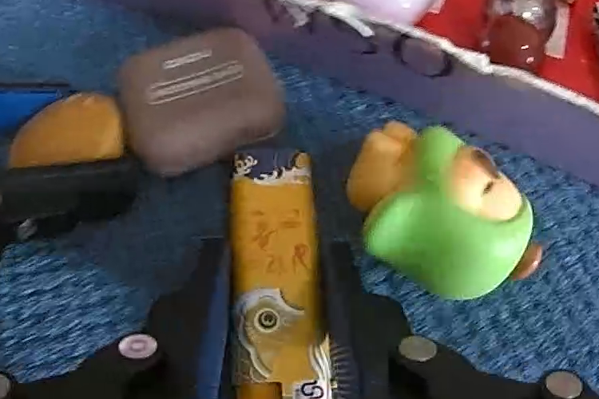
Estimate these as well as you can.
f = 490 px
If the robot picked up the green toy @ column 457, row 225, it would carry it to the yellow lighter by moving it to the left in the frame.
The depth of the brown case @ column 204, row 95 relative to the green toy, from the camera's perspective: farther.
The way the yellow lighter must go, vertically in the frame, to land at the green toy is up.
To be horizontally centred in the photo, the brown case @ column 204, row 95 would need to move right.
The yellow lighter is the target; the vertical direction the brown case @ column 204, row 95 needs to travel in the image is down.
